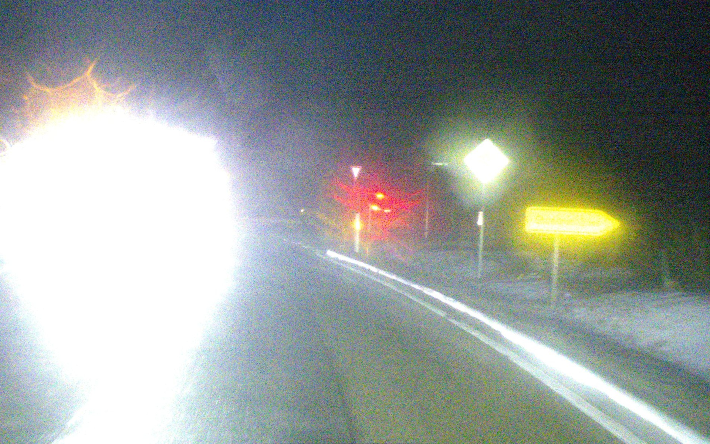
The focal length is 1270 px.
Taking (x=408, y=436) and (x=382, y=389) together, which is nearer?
(x=408, y=436)

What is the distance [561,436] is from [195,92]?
6993 cm

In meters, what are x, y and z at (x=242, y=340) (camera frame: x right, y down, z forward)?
(-1.20, 1.32, 13.73)

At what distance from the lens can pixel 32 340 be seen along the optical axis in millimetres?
13818

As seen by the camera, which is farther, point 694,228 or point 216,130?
point 216,130

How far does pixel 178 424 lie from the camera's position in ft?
28.7

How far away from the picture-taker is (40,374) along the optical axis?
11.2 m

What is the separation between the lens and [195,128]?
76.8 m

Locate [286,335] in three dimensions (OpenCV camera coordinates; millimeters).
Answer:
(-754, 1324, 14373)

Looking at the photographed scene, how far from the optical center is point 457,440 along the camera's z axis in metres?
8.18

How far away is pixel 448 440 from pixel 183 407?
2.08 metres

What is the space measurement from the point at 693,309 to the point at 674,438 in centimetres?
678

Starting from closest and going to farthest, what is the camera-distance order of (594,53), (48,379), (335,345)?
(48,379), (335,345), (594,53)

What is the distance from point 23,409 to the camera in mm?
9239

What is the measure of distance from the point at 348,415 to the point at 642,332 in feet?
20.1

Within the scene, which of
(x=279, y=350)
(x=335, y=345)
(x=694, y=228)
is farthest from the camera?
(x=694, y=228)

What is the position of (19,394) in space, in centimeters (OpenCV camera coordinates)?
(-264, 139, 1005)

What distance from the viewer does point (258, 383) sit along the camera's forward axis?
34.6 ft

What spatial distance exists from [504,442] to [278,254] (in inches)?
2732

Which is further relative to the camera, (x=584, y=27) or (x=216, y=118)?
(x=216, y=118)

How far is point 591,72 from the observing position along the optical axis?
25.7 meters

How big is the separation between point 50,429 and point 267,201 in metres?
69.0

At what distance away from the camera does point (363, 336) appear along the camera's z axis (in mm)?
14335
